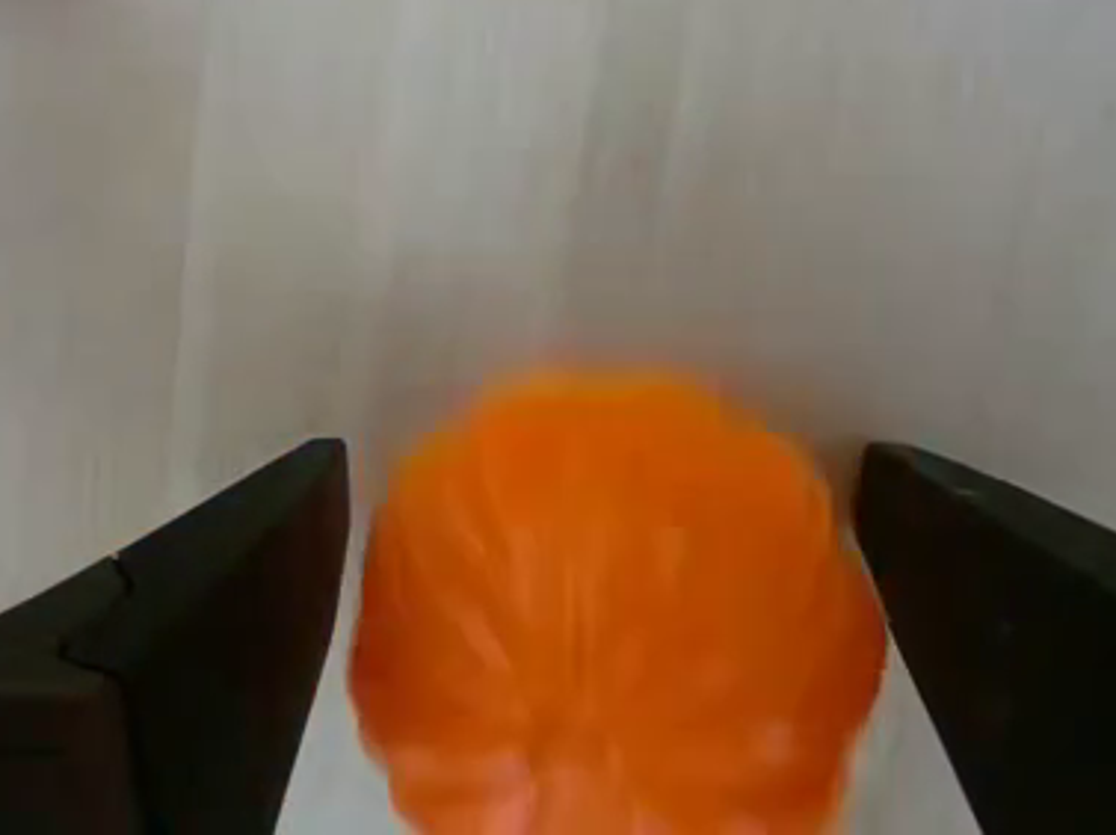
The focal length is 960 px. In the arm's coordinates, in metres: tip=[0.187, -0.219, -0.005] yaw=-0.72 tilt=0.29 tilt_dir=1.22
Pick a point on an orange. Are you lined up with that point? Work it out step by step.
Orange: at (608, 599)
Spot straight below the gripper: (579, 478)
Offset right in the image ≈ 0.003 m
Offset up in the image ≈ -0.005 m
Image right, in the arm's axes = (cos(yaw), sin(yaw)) = (cos(-0.72), sin(-0.72)) = (0.752, -0.659)
Image up, in the arm's axes = (-sin(yaw), cos(yaw)) = (0.659, 0.752)
Move = offset right × image right + offset up × image up = 0.003 × (0.752, -0.659) + (-0.005) × (0.659, 0.752) = (-0.001, -0.006) m
Goal = tip + move = (0.187, -0.219) + (-0.001, -0.006) = (0.186, -0.225) m
Length of the move = √((-0.001)² + (-0.006)²) = 0.006 m
Lined up (within 0.02 m)? 0.006 < 0.02, so yes
